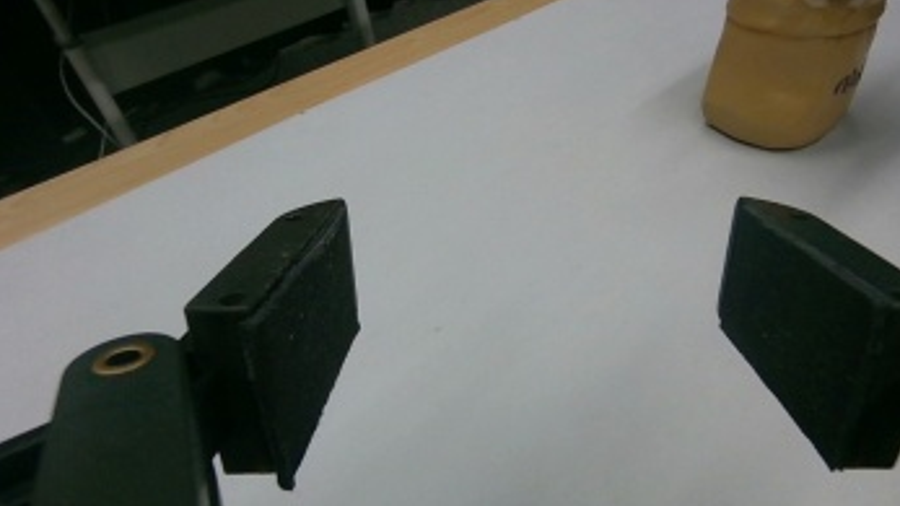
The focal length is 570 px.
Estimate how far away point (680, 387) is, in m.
0.200
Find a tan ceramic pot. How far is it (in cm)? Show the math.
Position in the image: (789, 63)
Endpoints: (723, 28), (861, 65)
Size in the image = √((861 - 723)² + (65 - 28)²) = 143 px
Physical size ≈ 6.8 cm
Distance from the camera = focal length × physical size / size in the image = 570 × 6.8 / 143 = 27.1 cm
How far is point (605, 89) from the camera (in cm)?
36.4
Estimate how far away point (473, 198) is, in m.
0.292
